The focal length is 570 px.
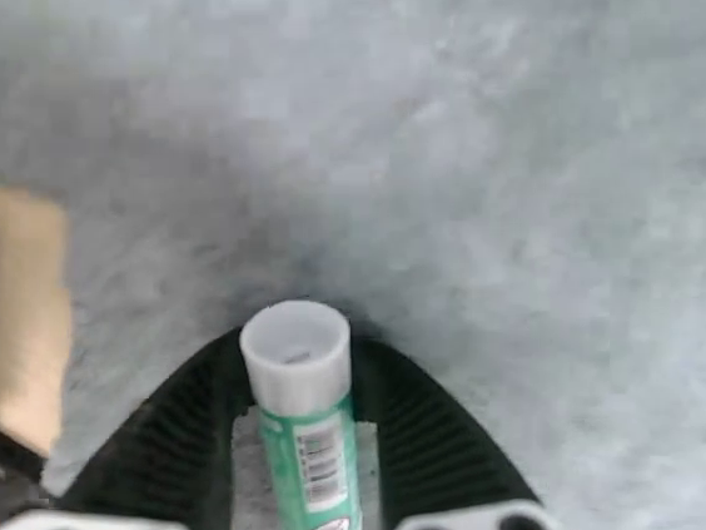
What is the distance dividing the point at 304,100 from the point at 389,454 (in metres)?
0.06

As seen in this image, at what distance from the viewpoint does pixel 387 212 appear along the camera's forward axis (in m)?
0.11

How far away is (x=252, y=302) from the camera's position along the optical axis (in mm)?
123

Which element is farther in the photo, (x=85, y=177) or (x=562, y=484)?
(x=562, y=484)

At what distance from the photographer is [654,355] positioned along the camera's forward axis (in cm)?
12.4

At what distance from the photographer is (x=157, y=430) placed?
3.86 inches

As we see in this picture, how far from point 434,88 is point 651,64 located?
0.04m

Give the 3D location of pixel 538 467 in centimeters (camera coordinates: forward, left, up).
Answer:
(14.4, -4.7, -5.1)

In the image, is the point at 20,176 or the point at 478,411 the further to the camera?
the point at 478,411

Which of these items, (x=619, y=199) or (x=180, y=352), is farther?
(x=180, y=352)

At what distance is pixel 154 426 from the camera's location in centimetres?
9.8

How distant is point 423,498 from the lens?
0.09m

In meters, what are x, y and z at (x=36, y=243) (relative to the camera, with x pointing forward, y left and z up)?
(0.116, 0.065, 0.004)

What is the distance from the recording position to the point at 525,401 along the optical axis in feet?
0.44

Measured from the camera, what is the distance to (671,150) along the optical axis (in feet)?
0.34

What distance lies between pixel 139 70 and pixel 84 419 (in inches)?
3.48

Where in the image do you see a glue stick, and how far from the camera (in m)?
(304, 449), 0.116 m

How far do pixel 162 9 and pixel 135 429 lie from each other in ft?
0.23
